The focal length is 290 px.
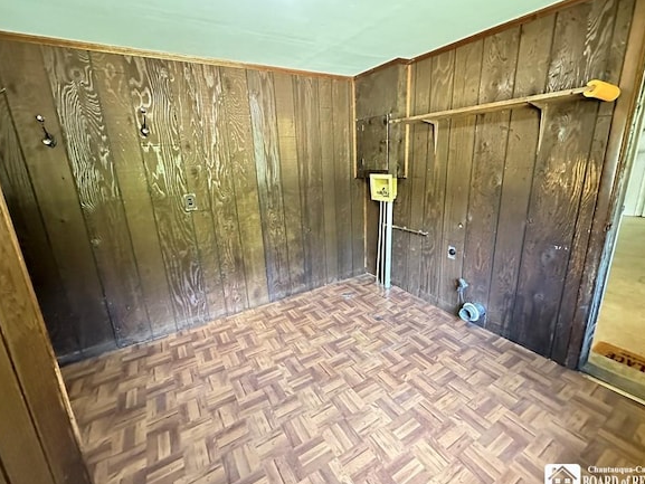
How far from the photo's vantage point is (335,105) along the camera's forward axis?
2.79m

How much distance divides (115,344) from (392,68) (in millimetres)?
3150

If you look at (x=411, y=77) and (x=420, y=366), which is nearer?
(x=420, y=366)

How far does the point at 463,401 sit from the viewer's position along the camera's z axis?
1650mm

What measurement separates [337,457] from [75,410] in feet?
5.05

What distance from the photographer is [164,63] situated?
2016 mm

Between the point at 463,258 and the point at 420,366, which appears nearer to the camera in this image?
the point at 420,366

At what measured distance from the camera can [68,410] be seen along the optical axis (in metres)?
1.07

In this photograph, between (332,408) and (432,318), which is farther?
(432,318)

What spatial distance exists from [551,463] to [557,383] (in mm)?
579

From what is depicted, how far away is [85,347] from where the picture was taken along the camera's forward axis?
2.18 meters

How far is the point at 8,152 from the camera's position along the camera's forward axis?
1740 mm

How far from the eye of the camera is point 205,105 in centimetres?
220

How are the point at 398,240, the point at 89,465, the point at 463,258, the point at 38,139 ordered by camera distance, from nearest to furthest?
1. the point at 89,465
2. the point at 38,139
3. the point at 463,258
4. the point at 398,240

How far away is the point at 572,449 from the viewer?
1.36 m

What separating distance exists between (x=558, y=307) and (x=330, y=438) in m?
1.60

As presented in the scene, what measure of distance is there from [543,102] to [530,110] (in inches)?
4.8

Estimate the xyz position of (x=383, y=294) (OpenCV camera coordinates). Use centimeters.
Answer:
(62, 52, 291)

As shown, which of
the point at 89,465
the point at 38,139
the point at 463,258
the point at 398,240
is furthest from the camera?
the point at 398,240

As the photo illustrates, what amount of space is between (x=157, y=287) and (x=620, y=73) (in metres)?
3.19

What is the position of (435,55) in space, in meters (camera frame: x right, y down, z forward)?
(0.88, -1.45, 2.17)

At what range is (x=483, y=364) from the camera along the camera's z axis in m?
1.92

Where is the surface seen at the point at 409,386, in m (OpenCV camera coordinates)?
(0.53, 0.87, 1.78)
